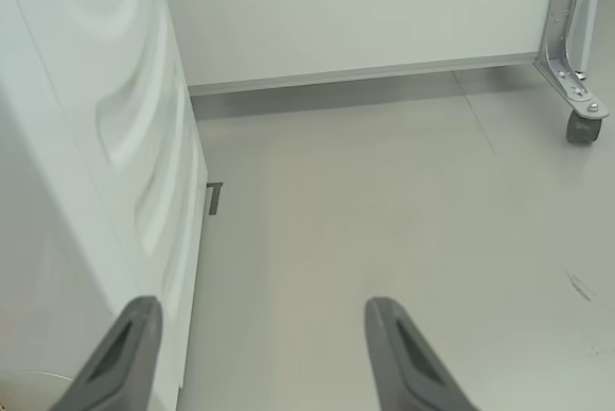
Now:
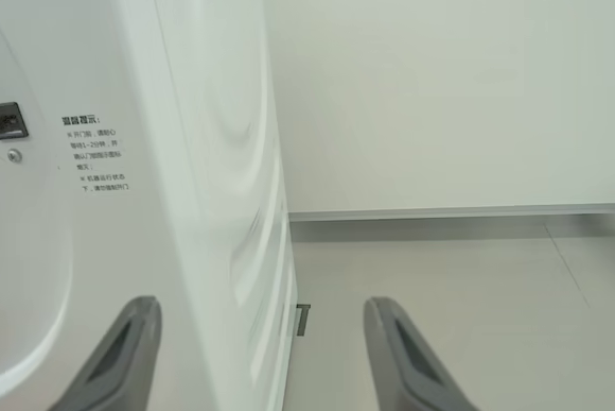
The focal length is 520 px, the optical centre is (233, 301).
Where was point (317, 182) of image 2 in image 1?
[216, 43]
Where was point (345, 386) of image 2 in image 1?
[258, 261]
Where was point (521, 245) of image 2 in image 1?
[434, 105]
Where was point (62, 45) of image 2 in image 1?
out of view
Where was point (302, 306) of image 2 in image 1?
[213, 184]
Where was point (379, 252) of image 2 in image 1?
[291, 122]
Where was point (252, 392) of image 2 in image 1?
[147, 268]
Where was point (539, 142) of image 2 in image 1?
out of view
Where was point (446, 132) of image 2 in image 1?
out of view
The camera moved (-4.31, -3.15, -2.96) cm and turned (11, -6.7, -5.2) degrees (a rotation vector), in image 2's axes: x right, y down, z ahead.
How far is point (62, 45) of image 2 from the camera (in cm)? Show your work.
Match in image 1: out of view, so can't triangulate
Depth ≈ 26.5 cm
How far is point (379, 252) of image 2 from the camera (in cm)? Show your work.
Match in image 1: (291, 122)
Lens distortion: small
With the camera's turn undone = (291, 122) rotated by (-11, 6.7, 5.2) degrees = (361, 234)
Disparity in x = 361 − 379 = -18 px
Pixels from centre = 361 − 233 = 128 px
Depth = (focal length × move right − pixels from centre × move ahead) ÷ disparity = (520 × (-4.31) − 128 × (-2.96)) ÷ (-18) = (-2241.2 − (-378.88)) ÷ (-18) = -1862.32 ÷ (-18) = 103.5 cm
